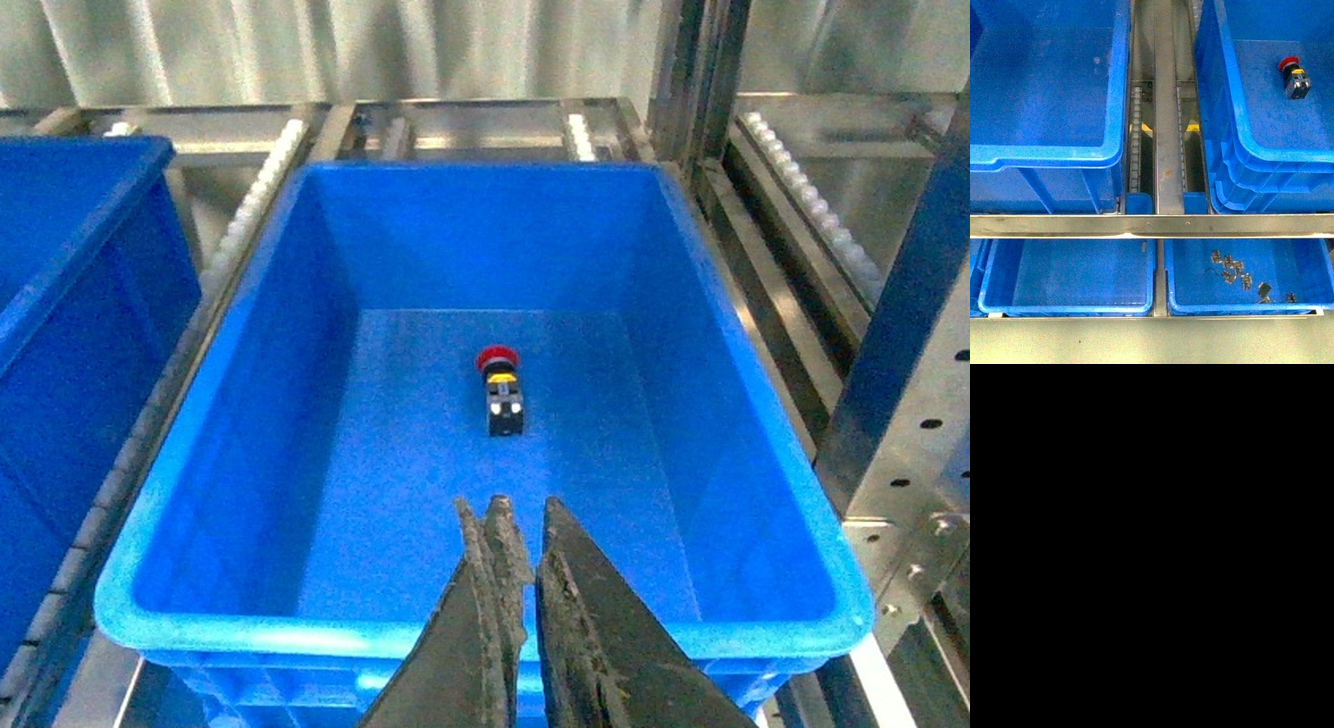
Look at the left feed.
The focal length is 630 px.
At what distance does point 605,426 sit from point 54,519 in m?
0.438

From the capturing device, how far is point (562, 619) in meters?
0.079

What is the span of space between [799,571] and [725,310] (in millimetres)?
185

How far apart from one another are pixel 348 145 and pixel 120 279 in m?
0.537

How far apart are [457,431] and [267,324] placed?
0.630 feet

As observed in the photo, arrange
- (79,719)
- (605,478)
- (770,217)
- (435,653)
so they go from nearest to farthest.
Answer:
(435,653), (79,719), (605,478), (770,217)

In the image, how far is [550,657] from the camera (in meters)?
0.088

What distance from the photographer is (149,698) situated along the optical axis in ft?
1.263

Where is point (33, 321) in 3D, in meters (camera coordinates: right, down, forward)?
(-0.289, -0.027, 0.396)

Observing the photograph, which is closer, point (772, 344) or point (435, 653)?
point (435, 653)

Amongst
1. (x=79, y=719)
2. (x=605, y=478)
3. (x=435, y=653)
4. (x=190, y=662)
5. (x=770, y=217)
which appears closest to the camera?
(x=435, y=653)

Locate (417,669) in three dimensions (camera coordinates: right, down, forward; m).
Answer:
(-0.007, 0.032, 0.064)

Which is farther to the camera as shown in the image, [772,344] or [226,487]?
[772,344]

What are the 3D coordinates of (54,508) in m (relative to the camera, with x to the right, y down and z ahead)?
(-0.306, 0.103, 0.438)

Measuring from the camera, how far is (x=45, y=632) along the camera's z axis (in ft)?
1.343

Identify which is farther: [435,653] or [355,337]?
[355,337]

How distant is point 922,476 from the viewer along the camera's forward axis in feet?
1.322

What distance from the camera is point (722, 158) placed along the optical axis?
0.977 metres

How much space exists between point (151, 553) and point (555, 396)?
38.5 centimetres

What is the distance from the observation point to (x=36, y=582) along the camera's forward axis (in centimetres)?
42.0

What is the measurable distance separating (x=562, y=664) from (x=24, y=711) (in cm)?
45.5

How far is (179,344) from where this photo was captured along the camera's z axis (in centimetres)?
60.9

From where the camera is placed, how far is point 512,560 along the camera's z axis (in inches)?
3.18
